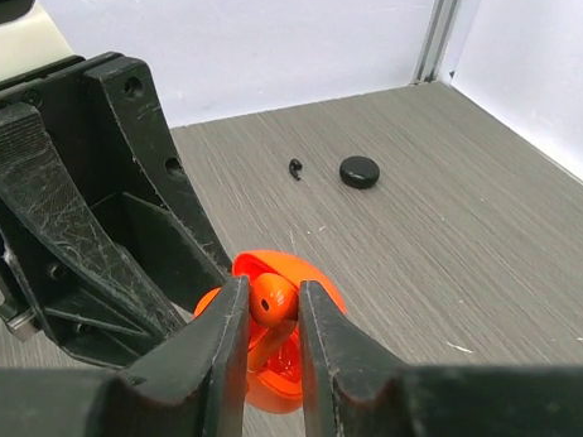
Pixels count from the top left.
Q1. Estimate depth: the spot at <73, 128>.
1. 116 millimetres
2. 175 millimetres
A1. 2.

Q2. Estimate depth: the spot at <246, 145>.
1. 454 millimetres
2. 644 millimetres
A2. 2.

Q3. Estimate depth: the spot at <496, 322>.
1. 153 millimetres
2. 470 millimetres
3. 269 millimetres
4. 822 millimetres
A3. 2.

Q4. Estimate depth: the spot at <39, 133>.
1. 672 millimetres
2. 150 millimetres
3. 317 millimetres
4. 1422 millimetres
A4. 2.

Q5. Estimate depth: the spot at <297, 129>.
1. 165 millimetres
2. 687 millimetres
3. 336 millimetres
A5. 2.

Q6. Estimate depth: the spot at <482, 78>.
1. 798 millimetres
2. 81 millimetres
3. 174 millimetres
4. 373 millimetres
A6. 1.

